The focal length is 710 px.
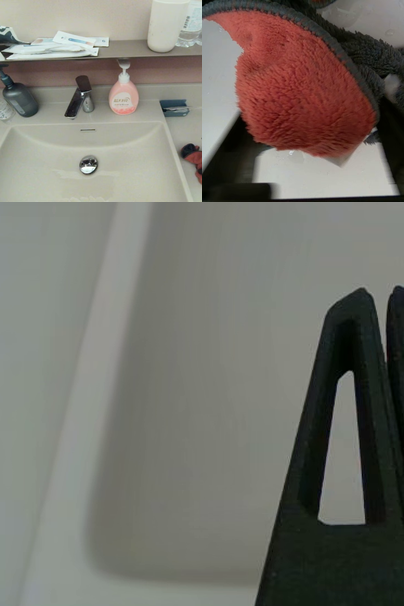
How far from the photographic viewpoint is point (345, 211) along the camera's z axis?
419 millimetres

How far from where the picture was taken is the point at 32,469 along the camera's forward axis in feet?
0.99

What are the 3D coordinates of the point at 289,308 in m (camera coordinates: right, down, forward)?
(0.049, -0.053, 0.380)

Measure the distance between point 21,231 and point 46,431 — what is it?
113mm

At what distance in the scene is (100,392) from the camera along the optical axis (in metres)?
0.24

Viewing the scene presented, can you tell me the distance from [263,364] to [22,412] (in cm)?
11.7

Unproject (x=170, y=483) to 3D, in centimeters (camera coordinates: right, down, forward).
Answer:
(-1.2, 3.3, 30.1)

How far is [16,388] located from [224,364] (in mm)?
93

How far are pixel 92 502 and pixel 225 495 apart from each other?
0.11 meters

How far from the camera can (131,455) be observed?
25.7 cm

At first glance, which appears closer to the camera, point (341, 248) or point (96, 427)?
point (96, 427)

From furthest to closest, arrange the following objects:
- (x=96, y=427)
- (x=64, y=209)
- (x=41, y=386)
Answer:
(x=64, y=209) → (x=41, y=386) → (x=96, y=427)

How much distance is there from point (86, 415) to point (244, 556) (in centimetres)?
11.0

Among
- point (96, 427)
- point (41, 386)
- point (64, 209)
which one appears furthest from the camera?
point (64, 209)

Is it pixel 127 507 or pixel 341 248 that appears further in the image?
pixel 341 248

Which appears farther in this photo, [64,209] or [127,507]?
[64,209]

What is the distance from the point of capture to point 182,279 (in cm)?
31.0

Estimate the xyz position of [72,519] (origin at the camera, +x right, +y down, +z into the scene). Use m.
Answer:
(-0.037, 0.034, 0.221)

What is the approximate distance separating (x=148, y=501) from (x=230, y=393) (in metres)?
0.08

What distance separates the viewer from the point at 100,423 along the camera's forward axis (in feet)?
0.77

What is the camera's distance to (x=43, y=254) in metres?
0.35

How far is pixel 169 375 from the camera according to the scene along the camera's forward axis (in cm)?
29.1

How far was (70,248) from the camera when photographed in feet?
1.17
